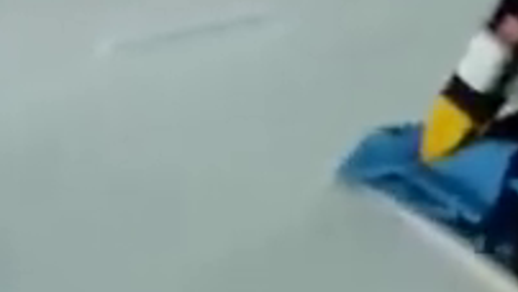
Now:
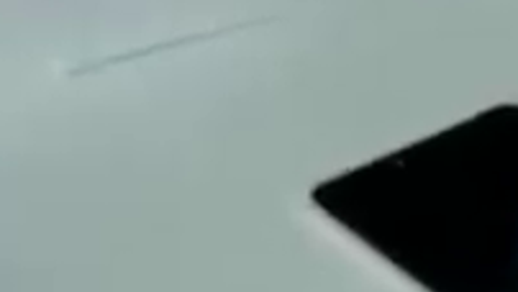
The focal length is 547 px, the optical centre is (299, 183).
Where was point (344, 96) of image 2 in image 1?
[389, 85]
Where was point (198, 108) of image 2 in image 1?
[248, 90]
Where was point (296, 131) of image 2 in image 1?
[346, 116]
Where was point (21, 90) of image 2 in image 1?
[64, 67]
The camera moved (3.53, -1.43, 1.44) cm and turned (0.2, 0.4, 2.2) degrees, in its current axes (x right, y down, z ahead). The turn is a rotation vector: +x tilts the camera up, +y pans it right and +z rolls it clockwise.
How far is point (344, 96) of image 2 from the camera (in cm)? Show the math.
In image 1: (389, 85)
Lens distortion: small
With the camera's turn undone = (389, 85) rotated by (-0.2, -0.4, -2.2) degrees = (381, 84)
Disparity in x = 381 - 344 = 37 px
Pixels from centre = 381 - 299 = 82 px
Depth = (focal length × move right - pixels from centre × move ahead) / disparity = (547 × 3.53 - 82 × 1.44) / 37 = (1930.91 - 118.08) / 37 = 1812.83 / 37 = 49.0 cm
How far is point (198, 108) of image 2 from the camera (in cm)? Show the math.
In image 1: (248, 90)
Lens distortion: small
With the camera's turn undone = (248, 90) rotated by (-0.2, -0.4, -2.2) degrees = (241, 94)
Disparity in x = 241 - 198 = 43 px
Pixels from centre = 241 - 299 = -58 px
Depth = (focal length × move right - pixels from centre × move ahead) / disparity = (547 × 3.53 - (-58) × 1.44) / 43 = (1930.91 - (-83.52)) / 43 = 2014.43 / 43 = 46.8 cm
